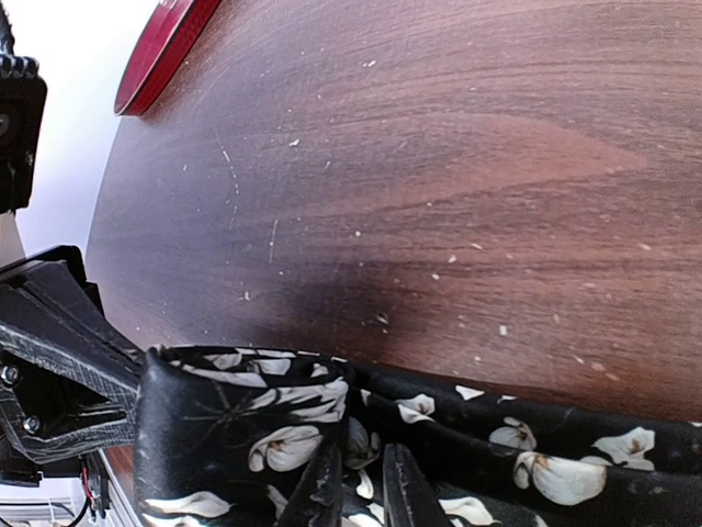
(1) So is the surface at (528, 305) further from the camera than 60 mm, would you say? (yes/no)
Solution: yes
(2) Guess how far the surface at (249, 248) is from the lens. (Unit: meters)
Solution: 0.163 m
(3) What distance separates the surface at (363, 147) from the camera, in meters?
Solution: 0.129 m
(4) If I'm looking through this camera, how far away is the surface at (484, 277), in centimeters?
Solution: 9.3 cm
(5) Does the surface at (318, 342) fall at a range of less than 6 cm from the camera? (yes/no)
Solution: no
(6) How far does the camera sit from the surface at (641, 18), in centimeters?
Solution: 7.0 cm
